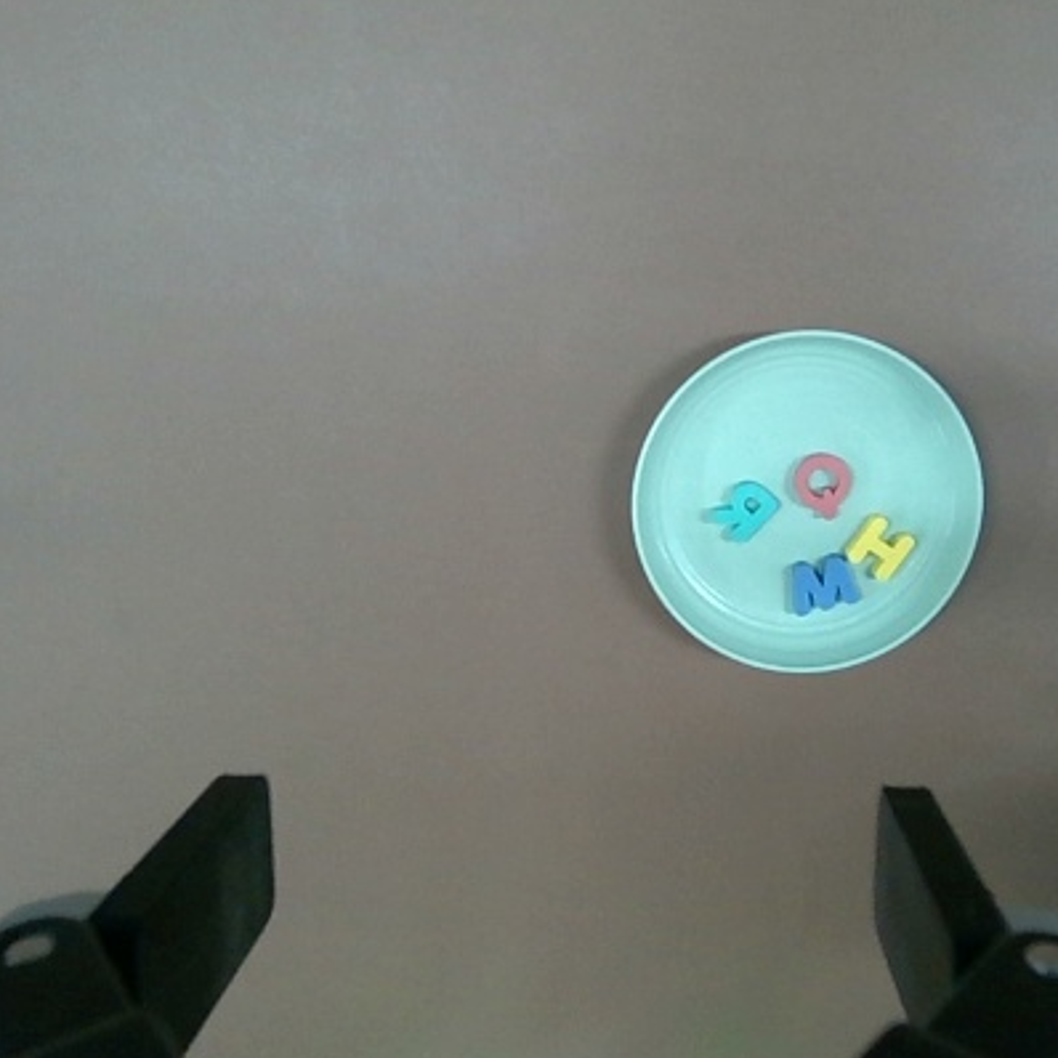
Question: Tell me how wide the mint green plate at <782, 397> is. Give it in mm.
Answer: 197 mm

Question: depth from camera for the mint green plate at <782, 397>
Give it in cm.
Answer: 59.3 cm

